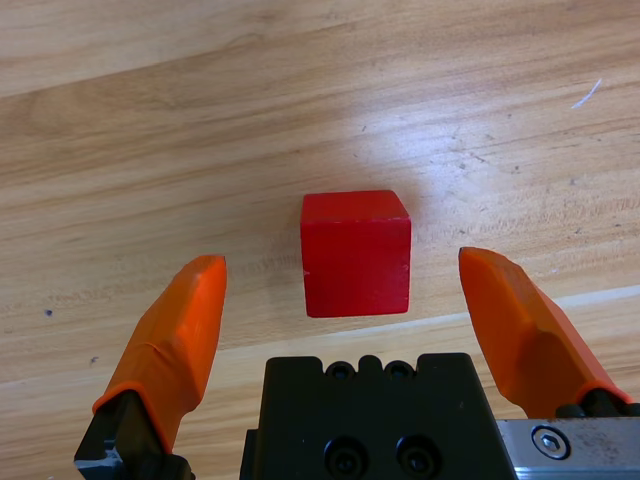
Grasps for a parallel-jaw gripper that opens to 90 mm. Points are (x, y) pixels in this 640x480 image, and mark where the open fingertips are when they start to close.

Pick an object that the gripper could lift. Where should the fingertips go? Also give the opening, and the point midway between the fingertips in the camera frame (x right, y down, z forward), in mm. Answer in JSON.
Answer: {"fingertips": [[280, 244], [420, 238]], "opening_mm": 62, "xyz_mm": [14, -1, 174]}

